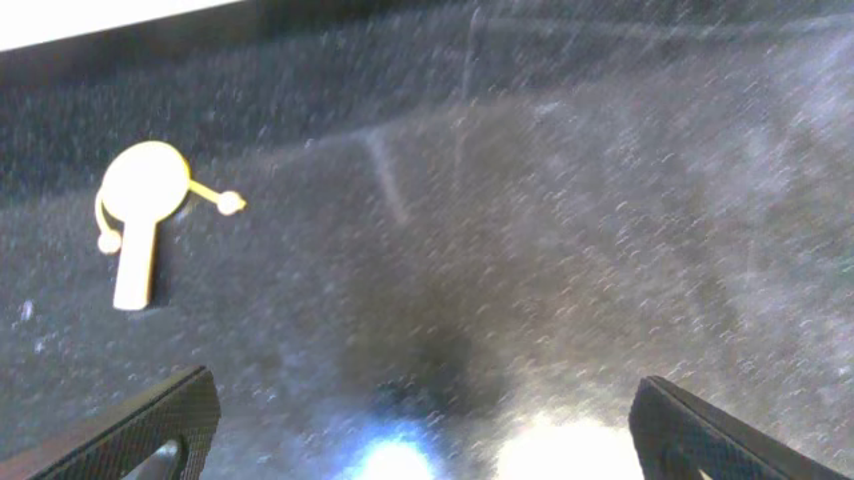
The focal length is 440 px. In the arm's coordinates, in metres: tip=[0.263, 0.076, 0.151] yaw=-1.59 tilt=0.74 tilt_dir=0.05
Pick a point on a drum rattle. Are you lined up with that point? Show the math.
Drum rattle: pixel (140, 220)
Going straight down, the gripper lands at: (443, 364)
Error right in the picture ≈ -0.186 m
Error up in the picture ≈ 0.079 m
Picture right, in the arm's axes = (cos(yaw), sin(yaw)) = (cos(-1.59), sin(-1.59)) = (-0.019, -1.000)
Picture up, in the arm's axes = (-sin(yaw), cos(yaw)) = (1.000, -0.019)
Move = error right × picture right + error up × picture up = -0.186 × (-0.019, -1.000) + 0.079 × (1.000, -0.019) = (0.083, 0.184) m
Goal = tip + move = (0.263, 0.076) + (0.083, 0.184) = (0.346, 0.260) m
Distance to move = √(0.083² + 0.184²) = 0.202 m
Lined up (within 0.02 m)? 0.202 ≥ 0.02, so no
